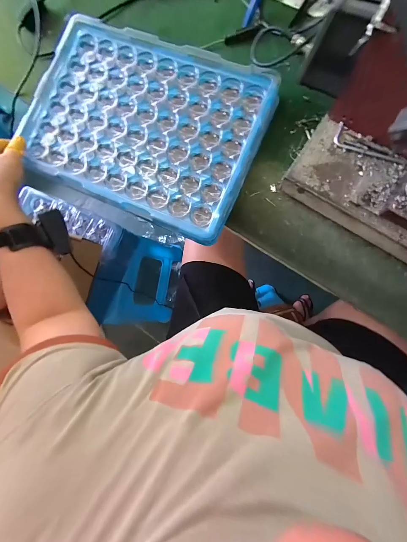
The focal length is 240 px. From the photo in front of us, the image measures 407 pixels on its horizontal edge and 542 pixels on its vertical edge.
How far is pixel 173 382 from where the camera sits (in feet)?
0.691

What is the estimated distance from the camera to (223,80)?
375 millimetres

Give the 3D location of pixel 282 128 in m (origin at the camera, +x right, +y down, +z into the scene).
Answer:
(0.128, -0.230, 0.379)

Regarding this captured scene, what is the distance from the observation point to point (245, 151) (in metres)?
0.357

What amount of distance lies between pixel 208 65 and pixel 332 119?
0.710 ft

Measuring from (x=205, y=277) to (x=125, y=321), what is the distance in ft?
1.293

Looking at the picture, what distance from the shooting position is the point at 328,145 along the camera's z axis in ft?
1.056

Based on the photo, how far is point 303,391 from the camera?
0.767 ft

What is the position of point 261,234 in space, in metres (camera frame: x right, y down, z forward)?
(0.094, -0.059, 0.377)

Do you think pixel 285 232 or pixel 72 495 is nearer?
pixel 72 495

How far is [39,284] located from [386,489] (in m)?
0.455

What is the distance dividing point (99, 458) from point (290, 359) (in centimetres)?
19.4

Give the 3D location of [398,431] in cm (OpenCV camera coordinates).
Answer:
(17.7, 14.6, 21.4)

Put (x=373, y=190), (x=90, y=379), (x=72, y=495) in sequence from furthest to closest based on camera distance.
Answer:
(x=373, y=190) → (x=90, y=379) → (x=72, y=495)

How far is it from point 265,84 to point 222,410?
0.438m

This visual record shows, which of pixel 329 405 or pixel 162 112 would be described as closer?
pixel 329 405

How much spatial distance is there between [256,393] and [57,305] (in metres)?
0.329

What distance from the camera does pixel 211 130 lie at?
38.0 centimetres

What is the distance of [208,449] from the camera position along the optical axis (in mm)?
163

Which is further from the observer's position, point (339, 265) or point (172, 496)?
point (339, 265)

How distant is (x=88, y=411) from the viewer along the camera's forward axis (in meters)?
0.181

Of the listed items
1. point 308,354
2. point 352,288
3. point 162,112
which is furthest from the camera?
point 162,112

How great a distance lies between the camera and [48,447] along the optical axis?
0.158 m
